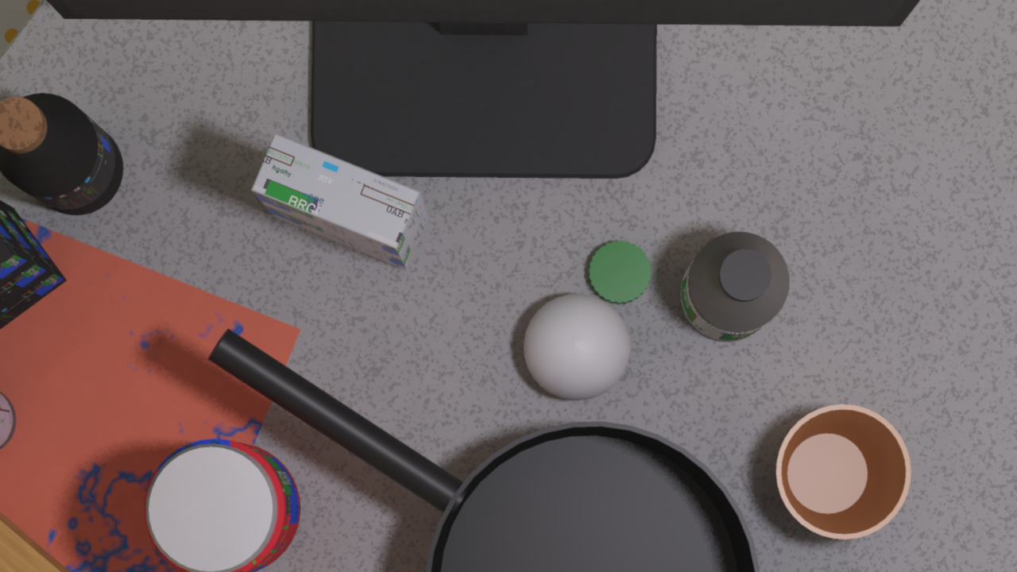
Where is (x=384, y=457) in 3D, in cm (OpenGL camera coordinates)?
(-7.3, -10.2, -180.3)

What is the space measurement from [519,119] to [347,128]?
109mm

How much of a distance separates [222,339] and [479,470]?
17.2 centimetres

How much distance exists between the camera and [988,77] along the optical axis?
1.941 meters

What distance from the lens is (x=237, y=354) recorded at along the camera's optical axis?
5.867 ft

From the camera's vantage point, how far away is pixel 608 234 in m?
1.936

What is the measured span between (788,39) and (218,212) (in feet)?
1.249

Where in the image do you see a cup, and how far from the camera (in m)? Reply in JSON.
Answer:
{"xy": [843, 471], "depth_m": 1.920}

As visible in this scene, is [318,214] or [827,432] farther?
[827,432]

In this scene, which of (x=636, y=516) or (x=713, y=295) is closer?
(x=713, y=295)

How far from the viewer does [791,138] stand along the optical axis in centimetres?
193.9

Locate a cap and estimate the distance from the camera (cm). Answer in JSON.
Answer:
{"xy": [620, 272], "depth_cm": 191.7}

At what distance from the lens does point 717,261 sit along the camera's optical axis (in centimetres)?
178.9

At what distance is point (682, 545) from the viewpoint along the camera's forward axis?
1917 millimetres

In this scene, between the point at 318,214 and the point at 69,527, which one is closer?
the point at 318,214

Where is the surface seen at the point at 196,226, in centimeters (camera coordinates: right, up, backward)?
(-19.9, 3.8, -193.8)

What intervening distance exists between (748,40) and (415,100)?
217mm

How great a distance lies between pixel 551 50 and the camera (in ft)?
6.347

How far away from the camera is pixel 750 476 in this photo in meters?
1.924
